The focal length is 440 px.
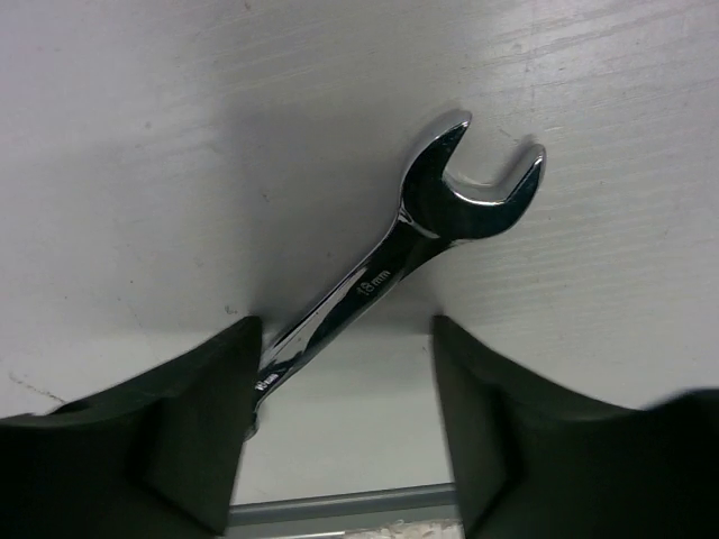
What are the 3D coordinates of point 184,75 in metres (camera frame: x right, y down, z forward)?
(-0.040, -0.045, 0.098)

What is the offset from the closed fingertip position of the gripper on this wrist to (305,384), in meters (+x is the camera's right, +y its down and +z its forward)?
(-0.017, 0.026, 0.022)

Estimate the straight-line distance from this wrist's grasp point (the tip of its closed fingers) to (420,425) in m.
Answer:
0.071

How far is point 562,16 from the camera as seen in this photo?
3.58 inches

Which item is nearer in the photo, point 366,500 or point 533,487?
point 533,487

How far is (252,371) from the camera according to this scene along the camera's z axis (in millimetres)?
138

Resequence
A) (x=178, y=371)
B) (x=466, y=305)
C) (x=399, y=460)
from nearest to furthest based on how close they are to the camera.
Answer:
(x=178, y=371)
(x=466, y=305)
(x=399, y=460)

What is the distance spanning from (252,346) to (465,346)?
6.6 cm

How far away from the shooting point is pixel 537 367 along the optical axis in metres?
0.165

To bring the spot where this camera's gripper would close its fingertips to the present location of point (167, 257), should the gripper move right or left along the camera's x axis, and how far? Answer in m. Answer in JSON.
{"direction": "left", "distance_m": 0.053}

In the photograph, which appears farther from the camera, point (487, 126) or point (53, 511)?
point (487, 126)

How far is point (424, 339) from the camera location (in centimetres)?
15.5

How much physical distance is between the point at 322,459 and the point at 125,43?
18.4cm

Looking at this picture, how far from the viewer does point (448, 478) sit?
0.224m

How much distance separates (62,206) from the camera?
0.120 m

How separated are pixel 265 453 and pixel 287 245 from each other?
12.3 cm

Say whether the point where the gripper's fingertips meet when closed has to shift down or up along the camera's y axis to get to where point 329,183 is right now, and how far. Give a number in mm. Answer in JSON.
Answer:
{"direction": "up", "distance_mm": 41}

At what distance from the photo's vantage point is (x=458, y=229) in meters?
0.120

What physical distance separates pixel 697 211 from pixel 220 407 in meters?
0.139

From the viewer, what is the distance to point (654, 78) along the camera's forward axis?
0.324 feet

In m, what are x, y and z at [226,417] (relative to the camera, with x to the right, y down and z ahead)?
(-0.035, 0.036, 0.112)

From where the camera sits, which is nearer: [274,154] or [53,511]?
[53,511]

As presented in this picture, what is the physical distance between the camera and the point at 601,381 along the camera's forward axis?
0.562ft

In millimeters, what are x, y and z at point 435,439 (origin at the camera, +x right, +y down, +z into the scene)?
(33, 74, 198)

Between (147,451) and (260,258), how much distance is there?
0.225 ft

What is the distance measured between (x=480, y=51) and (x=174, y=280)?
0.107m

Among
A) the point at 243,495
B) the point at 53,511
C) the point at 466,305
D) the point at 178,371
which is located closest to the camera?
the point at 53,511
